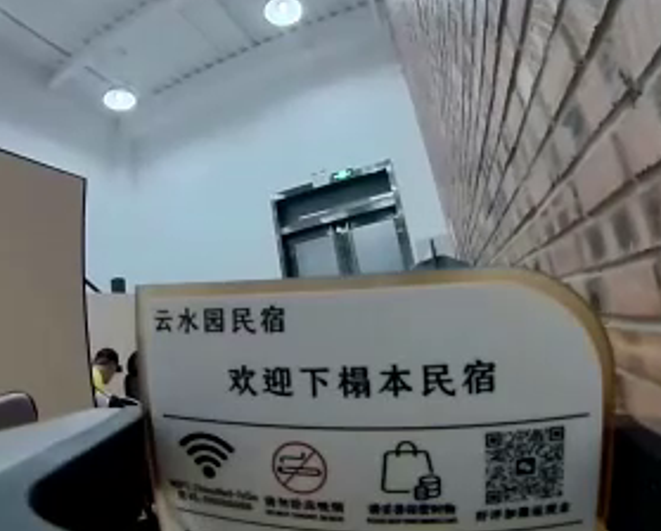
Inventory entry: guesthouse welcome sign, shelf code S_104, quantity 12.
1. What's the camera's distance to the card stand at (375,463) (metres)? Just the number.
0.07
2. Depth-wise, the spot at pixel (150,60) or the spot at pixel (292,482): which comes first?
spot at pixel (292,482)
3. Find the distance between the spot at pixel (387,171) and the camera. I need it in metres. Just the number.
4.78
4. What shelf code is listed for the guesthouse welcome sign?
S_104
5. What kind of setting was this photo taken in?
It is an indoor space with a high ceiling, pale walls and a brick-patterned wall on one side.
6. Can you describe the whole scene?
A sign with Chinese text, a row of icons and a QR code fills the foreground. Behind it are metal-framed double doors on a pale wall, a brick-patterned wall on the right and round ceiling lights above. A person in a dark cap and yellow top is partly visible on the left.
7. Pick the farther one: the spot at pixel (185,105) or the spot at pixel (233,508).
spot at pixel (185,105)
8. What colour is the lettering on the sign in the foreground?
Black
